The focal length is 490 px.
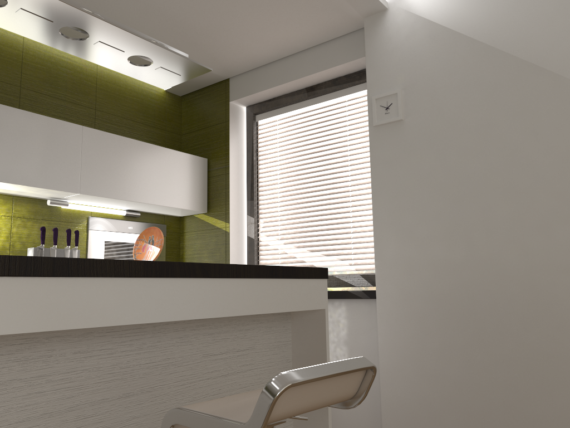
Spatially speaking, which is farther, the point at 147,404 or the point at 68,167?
the point at 68,167

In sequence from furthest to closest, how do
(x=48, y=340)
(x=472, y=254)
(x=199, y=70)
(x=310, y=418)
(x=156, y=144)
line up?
(x=156, y=144) > (x=472, y=254) > (x=310, y=418) > (x=199, y=70) > (x=48, y=340)

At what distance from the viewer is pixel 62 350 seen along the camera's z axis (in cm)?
153

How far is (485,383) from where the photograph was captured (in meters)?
2.38

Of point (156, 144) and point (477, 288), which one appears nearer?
point (477, 288)

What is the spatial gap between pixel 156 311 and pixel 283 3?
6.66 ft

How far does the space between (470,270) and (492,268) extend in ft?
0.34

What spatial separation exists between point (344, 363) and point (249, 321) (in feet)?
3.39

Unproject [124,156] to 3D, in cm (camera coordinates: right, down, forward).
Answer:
(-107, -38, 330)

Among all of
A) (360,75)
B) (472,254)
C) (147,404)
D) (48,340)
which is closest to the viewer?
(48,340)

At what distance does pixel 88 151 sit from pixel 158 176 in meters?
0.55

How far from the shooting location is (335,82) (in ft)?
11.3

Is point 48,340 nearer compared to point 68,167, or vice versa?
point 48,340

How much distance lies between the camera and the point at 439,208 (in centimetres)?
261

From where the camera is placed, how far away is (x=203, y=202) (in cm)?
382

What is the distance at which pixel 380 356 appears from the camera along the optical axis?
2.73m

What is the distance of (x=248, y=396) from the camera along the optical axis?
1.39 meters

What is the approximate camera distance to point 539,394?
88.1 inches

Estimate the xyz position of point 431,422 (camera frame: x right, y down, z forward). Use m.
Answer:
(0.75, 1.06, 2.52)

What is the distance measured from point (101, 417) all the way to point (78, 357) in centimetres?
22

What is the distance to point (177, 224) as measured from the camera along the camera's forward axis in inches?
158

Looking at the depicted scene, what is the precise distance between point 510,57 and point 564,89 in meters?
0.32

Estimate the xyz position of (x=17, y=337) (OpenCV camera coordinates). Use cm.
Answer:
(-78, 36, 143)
